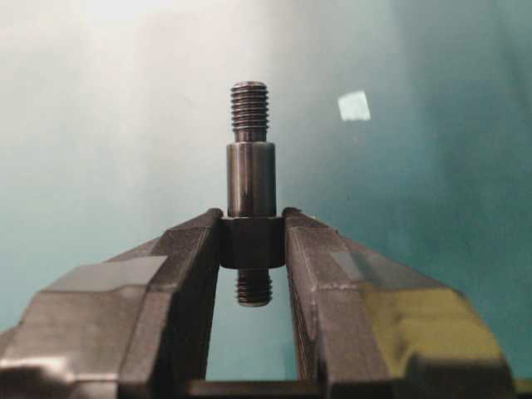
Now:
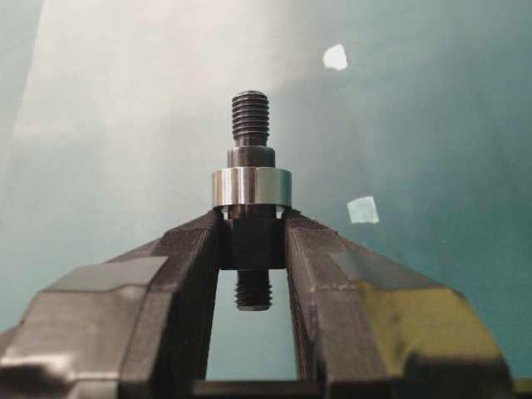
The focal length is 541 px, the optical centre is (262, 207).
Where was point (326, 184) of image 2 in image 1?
[316, 81]
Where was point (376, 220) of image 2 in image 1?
[368, 118]
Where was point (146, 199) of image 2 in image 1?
[131, 100]
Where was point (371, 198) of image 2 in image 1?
[362, 93]
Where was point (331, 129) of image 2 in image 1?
[322, 24]
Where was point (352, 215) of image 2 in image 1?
[343, 112]
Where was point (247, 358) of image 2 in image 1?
hidden
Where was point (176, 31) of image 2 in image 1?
out of view
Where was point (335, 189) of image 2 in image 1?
[326, 86]
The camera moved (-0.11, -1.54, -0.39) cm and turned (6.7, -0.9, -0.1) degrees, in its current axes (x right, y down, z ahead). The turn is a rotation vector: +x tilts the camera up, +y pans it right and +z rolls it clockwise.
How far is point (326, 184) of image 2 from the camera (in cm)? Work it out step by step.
In image 1: (316, 81)
Lens distortion: small
Without the rotation = (316, 81) rotated by (-6.7, 0.9, 0.1) degrees = (324, 146)
Shift in y = 146 - 184 = -38 px
Pixels from centre = 146 - 207 = -61 px
Depth = (focal length * move down - pixels from centre * move ahead) / shift = (541 * (-1.54) - (-61) * (-0.39)) / (-38) = (-833.14 - 23.79) / (-38) = -856.93 / (-38) = 22.6 cm
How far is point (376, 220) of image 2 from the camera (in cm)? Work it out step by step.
In image 1: (368, 118)
Lens distortion: small
Without the rotation = (368, 118) rotated by (-6.7, 0.9, 0.1) degrees = (376, 182)
Shift in y = 182 - 220 = -38 px
Pixels from centre = 182 - 207 = -25 px
Depth = (focal length * move down - pixels from centre * move ahead) / shift = (541 * (-1.54) - (-25) * (-0.39)) / (-38) = (-833.14 - 9.75) / (-38) = -842.89 / (-38) = 22.2 cm
